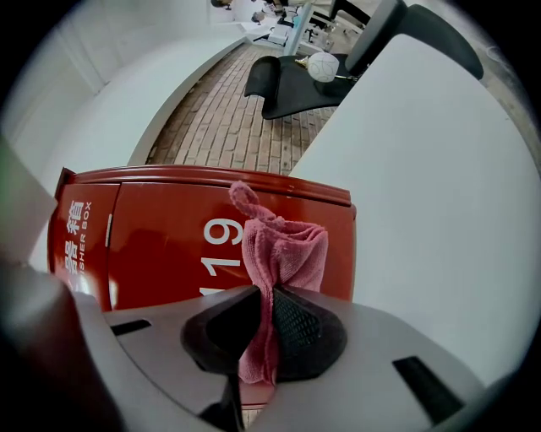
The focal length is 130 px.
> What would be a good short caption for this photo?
Gripper with pink cloth by red box
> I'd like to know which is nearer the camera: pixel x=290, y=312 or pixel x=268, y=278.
pixel x=290, y=312
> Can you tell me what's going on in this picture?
A gripper with dark fingertips is at a pink cloth in front of a red box marked 119, with a white surface, a dark chair and a brick-patterned floor beyond.
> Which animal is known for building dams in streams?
The beaver
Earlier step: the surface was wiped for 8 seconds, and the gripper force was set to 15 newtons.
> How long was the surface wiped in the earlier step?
8 seconds
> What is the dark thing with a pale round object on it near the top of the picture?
It looks like a black chair.
